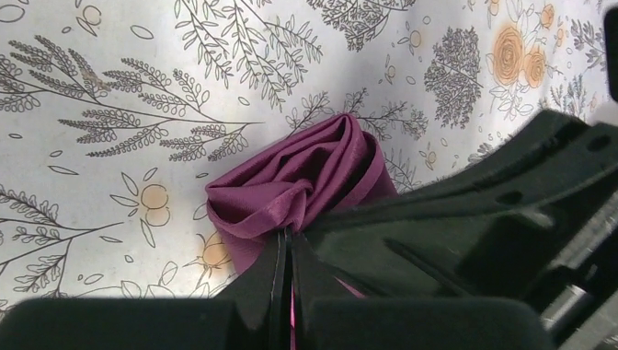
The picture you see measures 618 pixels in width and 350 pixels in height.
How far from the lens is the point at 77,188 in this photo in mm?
137

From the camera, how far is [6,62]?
0.394 feet

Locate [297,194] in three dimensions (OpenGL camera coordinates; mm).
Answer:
(-5, -8, -152)

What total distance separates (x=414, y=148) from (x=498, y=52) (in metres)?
0.101

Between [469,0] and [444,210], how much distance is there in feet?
0.541

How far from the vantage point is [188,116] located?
15.7 centimetres

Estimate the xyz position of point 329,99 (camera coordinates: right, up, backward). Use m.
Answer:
(0.010, 0.037, -0.197)

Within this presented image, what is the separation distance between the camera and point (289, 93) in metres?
0.182

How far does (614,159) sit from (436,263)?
0.066 meters

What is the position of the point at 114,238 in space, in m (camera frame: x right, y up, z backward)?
(-0.074, -0.024, -0.147)

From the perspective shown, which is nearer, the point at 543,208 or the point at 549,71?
the point at 543,208

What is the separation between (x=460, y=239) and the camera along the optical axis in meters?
0.147

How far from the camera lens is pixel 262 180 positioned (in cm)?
16.5

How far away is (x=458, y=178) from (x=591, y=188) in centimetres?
4.5

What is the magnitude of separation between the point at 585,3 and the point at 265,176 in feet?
1.088

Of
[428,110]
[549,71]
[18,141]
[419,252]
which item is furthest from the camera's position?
[549,71]

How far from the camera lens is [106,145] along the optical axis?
0.461ft

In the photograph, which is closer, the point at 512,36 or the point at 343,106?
the point at 343,106

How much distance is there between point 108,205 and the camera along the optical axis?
0.144 metres

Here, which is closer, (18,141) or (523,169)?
(18,141)

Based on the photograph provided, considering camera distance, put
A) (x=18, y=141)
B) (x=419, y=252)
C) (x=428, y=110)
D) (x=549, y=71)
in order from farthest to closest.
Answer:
(x=549, y=71) → (x=428, y=110) → (x=419, y=252) → (x=18, y=141)

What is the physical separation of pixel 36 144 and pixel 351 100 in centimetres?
13.9

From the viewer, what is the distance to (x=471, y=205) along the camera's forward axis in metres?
0.144
